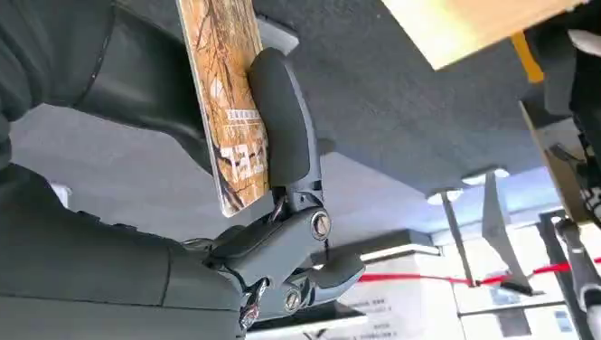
Checking: how far is the point at 497,158 from my camera right now? about 9.8ft
Is it the point at 463,81 or the point at 398,296 that's farther from the camera? the point at 398,296
Say the depth of the point at 412,51. about 5.2ft
Say how far the point at 309,89 is from the point at 497,158. about 6.4ft
Is the point at 309,89 in front of the point at 444,141, as seen from the camera? True or false? true
